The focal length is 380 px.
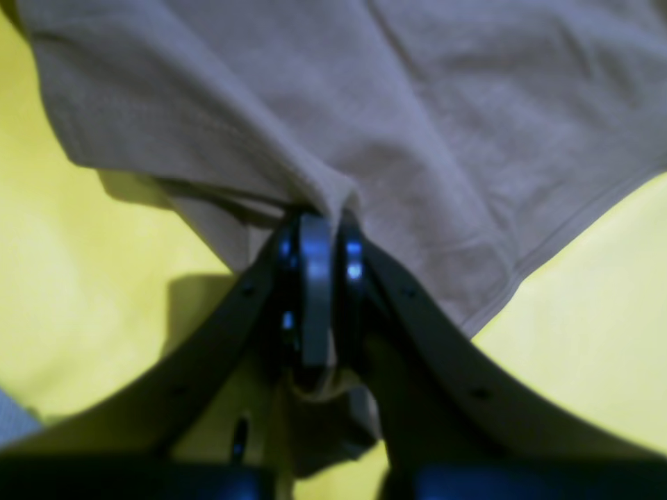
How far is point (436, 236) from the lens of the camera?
186 millimetres

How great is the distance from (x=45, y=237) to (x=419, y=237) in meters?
0.156

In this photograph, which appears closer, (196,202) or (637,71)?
(196,202)

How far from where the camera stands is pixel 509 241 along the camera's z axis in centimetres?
20.1

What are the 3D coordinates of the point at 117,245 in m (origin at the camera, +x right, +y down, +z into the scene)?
(-0.085, -0.002, 0.148)

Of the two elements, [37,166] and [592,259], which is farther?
[592,259]

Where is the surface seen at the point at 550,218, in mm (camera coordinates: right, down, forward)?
(117, -17, 208)

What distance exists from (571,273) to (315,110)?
175mm

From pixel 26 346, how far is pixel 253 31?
5.97 inches

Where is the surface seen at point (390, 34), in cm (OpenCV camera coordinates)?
(2.4, -9.3, 16.4)

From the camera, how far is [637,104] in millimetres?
212

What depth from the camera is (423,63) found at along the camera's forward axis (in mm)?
170

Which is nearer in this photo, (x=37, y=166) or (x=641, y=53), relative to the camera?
(x=37, y=166)

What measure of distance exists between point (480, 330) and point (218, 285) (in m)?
0.140

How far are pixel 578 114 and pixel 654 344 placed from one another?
16.7 centimetres

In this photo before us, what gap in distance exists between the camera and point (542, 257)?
21.1cm

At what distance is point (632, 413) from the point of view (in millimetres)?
261

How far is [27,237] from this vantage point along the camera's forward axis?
0.138 m

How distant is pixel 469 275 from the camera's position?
0.196 metres

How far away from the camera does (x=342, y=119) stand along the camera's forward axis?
0.157 metres
